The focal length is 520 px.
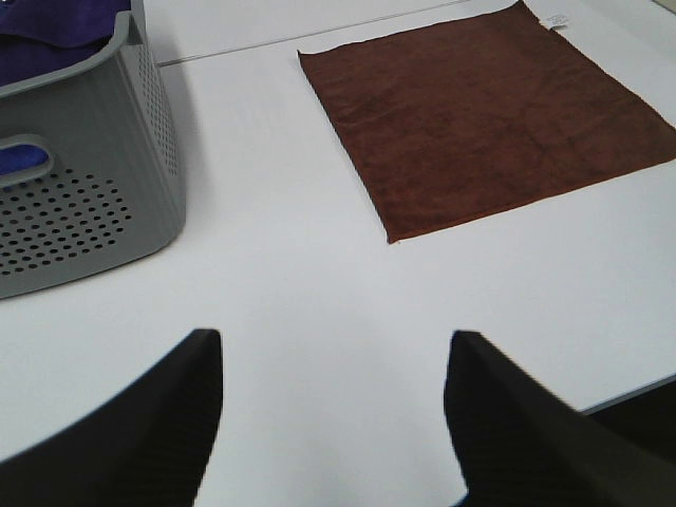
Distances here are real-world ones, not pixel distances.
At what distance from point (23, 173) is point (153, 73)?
0.181 metres

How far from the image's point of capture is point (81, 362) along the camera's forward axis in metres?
0.401

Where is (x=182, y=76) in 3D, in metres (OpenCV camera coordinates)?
(-0.193, -0.193, 0.657)

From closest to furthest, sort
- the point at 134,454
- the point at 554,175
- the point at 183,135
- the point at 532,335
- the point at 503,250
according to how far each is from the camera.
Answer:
the point at 134,454 < the point at 532,335 < the point at 503,250 < the point at 554,175 < the point at 183,135

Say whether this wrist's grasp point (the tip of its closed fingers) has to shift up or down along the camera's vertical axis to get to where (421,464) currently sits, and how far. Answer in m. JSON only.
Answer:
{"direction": "down", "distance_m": 0.120}

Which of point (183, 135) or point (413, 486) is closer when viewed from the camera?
point (413, 486)

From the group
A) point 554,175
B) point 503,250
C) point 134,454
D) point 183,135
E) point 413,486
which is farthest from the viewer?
point 183,135

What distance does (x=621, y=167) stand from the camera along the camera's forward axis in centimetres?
51.2

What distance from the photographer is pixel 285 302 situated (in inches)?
16.85

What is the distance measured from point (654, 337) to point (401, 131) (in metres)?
0.304

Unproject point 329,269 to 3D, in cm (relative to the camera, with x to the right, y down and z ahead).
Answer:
(-0.6, 3.4, 44.8)

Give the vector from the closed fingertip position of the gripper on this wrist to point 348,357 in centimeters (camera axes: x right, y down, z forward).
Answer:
(0.9, 6.4, 27.2)

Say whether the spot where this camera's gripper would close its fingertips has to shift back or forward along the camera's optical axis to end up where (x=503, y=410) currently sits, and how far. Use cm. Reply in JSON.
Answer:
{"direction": "back", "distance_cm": 3.2}

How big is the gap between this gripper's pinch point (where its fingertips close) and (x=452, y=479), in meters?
0.258

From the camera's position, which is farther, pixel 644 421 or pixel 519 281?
pixel 519 281

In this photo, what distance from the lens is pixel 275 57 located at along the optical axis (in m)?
0.677

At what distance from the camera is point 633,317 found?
15.91 inches

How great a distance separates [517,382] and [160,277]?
15.90 inches

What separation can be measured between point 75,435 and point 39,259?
1.293 feet

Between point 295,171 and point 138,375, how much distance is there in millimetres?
244

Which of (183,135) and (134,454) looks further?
(183,135)

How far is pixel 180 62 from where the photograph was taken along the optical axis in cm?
67.9

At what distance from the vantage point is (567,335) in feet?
1.301

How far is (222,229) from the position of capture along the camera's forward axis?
48.5 cm

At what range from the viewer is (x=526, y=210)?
48.2cm

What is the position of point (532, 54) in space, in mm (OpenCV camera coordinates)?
(243, -218, 650)

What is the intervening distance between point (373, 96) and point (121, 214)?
1.055 ft
